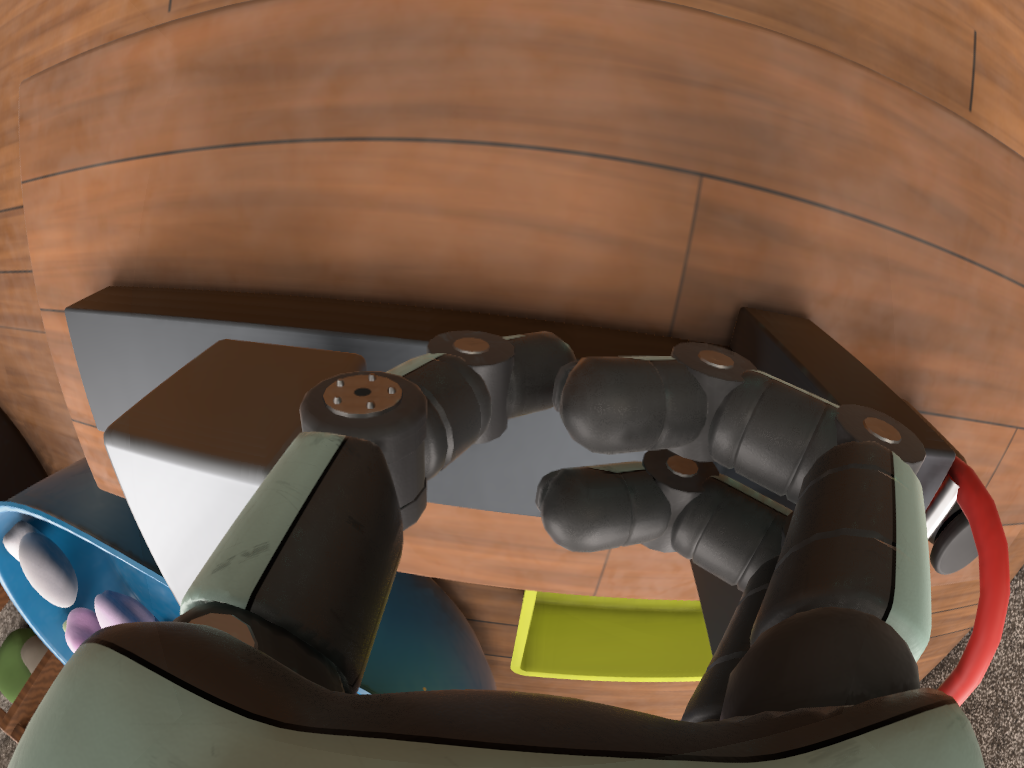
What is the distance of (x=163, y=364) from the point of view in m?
0.292

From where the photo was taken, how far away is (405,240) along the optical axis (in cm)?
30.3

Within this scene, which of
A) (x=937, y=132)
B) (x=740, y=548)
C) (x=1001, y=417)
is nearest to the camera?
(x=740, y=548)

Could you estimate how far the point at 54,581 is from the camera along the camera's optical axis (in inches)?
22.75

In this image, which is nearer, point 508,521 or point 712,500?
point 712,500

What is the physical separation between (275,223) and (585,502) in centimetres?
30.0

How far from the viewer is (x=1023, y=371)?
29.4 cm

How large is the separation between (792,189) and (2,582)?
160.2 centimetres

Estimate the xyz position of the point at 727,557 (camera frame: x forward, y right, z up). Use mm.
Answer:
(103, 51, -41)

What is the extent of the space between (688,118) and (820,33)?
0.436 meters

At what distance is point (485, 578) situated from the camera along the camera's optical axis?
1.457ft

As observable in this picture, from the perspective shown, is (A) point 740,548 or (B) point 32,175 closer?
(A) point 740,548

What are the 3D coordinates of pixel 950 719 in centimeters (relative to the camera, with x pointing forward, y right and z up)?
(2.3, 3.8, -2.9)

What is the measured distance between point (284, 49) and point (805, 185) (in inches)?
13.93

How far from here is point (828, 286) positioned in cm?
29.0

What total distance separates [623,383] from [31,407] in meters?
1.460

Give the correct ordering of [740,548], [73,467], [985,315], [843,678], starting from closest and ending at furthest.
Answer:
1. [843,678]
2. [740,548]
3. [985,315]
4. [73,467]

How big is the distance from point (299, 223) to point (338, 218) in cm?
3.0

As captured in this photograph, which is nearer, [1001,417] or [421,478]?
[421,478]

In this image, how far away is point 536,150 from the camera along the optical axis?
0.890ft

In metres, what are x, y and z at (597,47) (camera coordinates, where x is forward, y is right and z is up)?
(0.238, 0.050, 0.199)

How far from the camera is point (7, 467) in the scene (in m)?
0.787

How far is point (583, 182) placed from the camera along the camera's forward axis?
0.278 m
